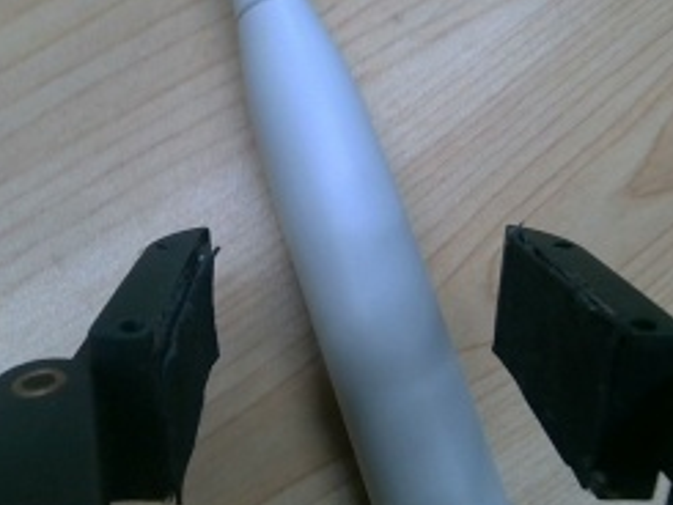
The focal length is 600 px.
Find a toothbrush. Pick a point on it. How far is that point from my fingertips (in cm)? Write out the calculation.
Where the fingertips would meet: pixel (348, 273), depth: about 11.2 cm
Toothbrush: pixel (394, 363), depth: about 11.0 cm
Forward = object depth - fingertip depth = 11.0 - 11.2 = -0.2 cm
Right of the fingertips: about 0.8 cm
Down from the fingertips: about 1.7 cm
Distance = sqrt(forward^2 + right^2 + down^2) = sqrt((-0.2)^2 + 0.8^2 + 1.7^2) = 1.9 cm
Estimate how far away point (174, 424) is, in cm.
7.3
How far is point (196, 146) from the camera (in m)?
0.133
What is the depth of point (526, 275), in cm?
8.8
